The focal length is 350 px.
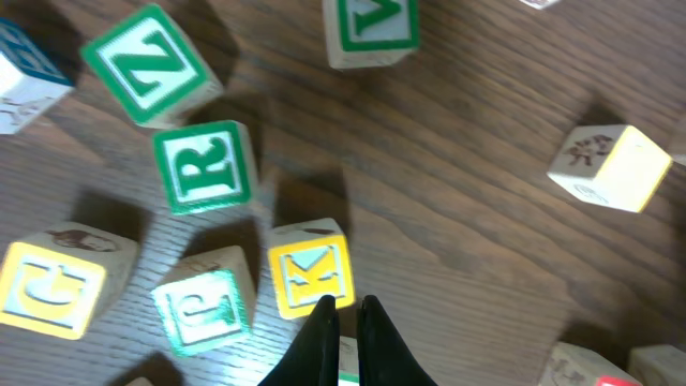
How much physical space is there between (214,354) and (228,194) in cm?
8.8

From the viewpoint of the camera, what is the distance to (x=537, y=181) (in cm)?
18.0

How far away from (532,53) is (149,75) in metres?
0.17

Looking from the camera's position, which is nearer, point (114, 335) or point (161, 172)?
point (161, 172)

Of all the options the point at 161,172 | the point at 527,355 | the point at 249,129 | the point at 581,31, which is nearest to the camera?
the point at 161,172

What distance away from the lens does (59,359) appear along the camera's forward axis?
152mm

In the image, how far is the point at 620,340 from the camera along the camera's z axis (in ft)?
0.67

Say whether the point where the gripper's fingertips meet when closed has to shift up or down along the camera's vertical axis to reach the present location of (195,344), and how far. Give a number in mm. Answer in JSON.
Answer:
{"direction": "down", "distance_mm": 23}

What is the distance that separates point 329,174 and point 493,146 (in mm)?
83

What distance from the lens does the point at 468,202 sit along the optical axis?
17.5 centimetres

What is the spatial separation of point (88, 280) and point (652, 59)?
0.911 ft

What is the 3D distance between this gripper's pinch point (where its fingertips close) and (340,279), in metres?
0.04

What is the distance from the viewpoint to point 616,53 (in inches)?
6.97

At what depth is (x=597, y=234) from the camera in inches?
7.54

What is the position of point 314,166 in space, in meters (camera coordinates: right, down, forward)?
(-0.014, -0.012, 0.159)

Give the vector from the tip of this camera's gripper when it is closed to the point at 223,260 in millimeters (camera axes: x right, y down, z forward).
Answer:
(-48, -7, 45)

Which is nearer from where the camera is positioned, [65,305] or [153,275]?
[65,305]

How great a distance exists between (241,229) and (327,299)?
0.264 ft

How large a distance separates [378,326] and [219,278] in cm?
7.7

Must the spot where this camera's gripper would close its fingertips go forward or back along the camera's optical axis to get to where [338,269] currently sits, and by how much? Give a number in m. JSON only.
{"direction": "forward", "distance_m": 0.041}

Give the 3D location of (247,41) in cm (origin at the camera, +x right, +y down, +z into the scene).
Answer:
(-4.2, -6.4, 14.7)

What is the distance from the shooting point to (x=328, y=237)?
13.4 cm

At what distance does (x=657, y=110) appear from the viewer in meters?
0.19

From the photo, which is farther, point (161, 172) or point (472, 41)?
point (472, 41)

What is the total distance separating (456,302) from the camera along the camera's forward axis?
0.18 metres

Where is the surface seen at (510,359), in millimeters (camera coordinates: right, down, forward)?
(93, 93, 194)

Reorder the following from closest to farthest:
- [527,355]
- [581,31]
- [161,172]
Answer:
[161,172], [581,31], [527,355]
